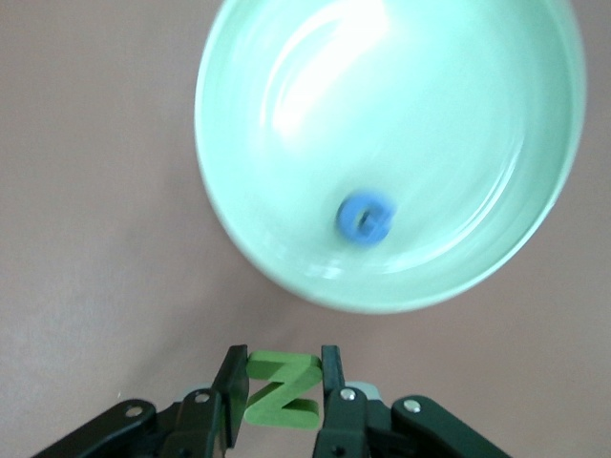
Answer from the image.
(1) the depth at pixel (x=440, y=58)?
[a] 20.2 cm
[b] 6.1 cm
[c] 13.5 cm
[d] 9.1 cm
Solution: [a]
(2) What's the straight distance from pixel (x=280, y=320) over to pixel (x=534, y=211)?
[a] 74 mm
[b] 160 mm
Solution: [b]
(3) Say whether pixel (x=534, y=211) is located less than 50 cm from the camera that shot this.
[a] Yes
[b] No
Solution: [a]
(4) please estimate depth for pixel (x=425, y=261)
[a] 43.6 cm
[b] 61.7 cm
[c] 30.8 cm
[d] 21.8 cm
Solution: [d]
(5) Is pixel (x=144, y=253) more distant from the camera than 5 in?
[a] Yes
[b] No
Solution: [a]
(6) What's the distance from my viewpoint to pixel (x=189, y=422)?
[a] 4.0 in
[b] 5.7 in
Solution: [a]
